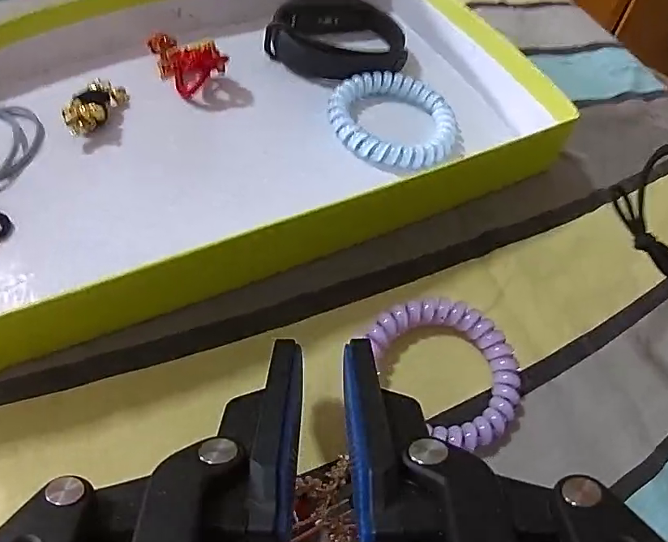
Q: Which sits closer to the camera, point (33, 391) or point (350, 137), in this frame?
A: point (33, 391)
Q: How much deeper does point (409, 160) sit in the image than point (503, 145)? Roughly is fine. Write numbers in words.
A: twenty-four millimetres
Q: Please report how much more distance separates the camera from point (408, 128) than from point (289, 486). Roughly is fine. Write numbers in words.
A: one hundred twenty-five millimetres
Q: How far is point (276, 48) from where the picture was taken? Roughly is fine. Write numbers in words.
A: two hundred seven millimetres
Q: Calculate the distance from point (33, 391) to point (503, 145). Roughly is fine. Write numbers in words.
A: one hundred seventy-one millimetres
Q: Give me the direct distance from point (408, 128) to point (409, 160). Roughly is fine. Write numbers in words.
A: twenty-six millimetres
